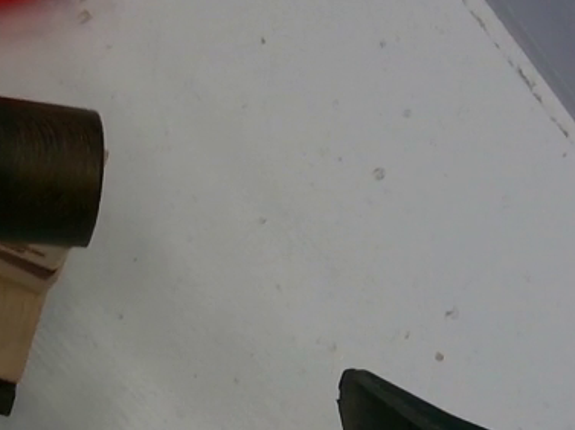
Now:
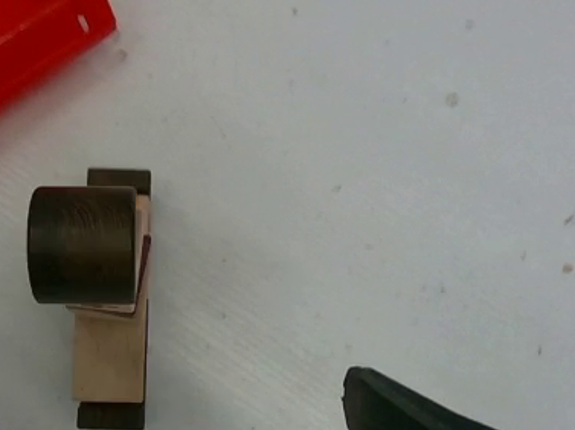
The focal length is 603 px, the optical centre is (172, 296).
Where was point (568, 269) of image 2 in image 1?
[439, 357]
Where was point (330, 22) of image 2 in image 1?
[292, 63]
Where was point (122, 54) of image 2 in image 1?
[86, 15]
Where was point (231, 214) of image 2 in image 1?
[155, 213]
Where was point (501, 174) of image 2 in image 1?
[404, 254]
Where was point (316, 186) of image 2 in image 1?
[244, 213]
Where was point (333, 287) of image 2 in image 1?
[236, 317]
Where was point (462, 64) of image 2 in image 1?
[394, 145]
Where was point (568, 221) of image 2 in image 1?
[448, 314]
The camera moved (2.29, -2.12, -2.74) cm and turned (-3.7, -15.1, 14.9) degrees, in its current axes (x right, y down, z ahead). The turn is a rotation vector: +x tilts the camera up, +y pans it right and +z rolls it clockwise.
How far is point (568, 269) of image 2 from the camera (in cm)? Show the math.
Same point in image 1: (439, 357)
Lens distortion: small
Corrected for the turn = (439, 357) rotated by (3.7, 15.1, -14.9) degrees = (661, 219)
Shift in x = 661 - 568 = 93 px
Pixels from centre = 661 - 172 = 489 px
Depth = (focal length × move right - pixels from centre × move ahead) / shift = (603 × 2.29 - 489 × (-2.74)) / 93 = (1380.87 - (-1339.86)) / 93 = 2720.73 / 93 = 29.3 cm
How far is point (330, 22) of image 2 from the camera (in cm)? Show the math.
Same point in image 1: (292, 63)
Lens distortion: small
Corrected for the turn = (292, 63) rotated by (3.7, 15.1, -14.9) degrees = (395, -52)
Shift in y = -52 - 22 = -74 px
Pixels from centre = -52 - 296 = -348 px
Depth = (focal length × move down - pixels from centre × move ahead) / shift = (603 × (-2.12) - (-348) × (-2.74)) / (-74) = (-1278.36 - 953.52) / (-74) = -2231.88 / (-74) = 30.2 cm
